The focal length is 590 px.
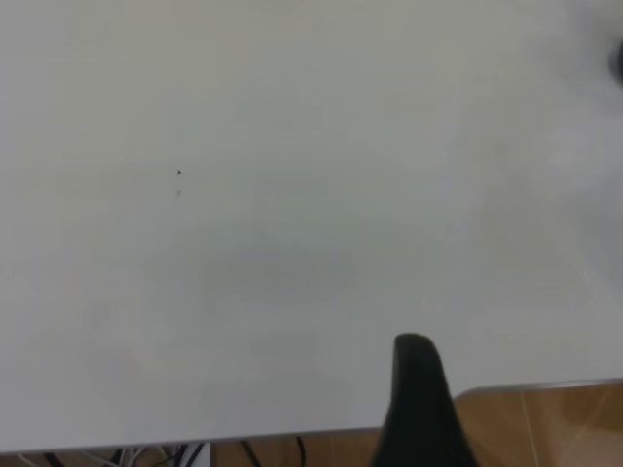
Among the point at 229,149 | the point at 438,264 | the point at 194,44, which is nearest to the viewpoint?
the point at 438,264

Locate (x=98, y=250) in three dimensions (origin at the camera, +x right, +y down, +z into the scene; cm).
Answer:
(-18.8, 0.8, 51.4)

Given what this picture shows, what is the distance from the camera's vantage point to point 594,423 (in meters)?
1.51

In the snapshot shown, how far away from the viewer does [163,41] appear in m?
0.61

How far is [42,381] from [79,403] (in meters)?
0.04

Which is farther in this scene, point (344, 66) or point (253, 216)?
point (344, 66)

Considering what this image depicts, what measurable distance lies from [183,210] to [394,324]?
0.21m

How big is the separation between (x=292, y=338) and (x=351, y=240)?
3.98 inches

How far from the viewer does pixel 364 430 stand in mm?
91

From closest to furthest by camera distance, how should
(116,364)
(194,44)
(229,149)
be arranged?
(116,364), (229,149), (194,44)

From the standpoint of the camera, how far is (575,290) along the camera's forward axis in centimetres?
50.6

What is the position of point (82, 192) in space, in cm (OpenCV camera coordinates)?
(-21.1, -4.3, 53.7)

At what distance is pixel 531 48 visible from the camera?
0.62m

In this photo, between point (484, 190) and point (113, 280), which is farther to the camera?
point (484, 190)

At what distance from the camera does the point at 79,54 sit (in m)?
0.60

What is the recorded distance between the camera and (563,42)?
0.62m

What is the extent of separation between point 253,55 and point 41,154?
224 mm

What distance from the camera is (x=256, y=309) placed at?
494 mm

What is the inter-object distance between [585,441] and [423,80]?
1.24 meters

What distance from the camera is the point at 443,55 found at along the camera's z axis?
61.0 centimetres

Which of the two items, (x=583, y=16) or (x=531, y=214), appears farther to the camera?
(x=583, y=16)

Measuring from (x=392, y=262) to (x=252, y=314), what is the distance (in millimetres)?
128

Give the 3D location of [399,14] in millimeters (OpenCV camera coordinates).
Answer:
(86, -239, 633)
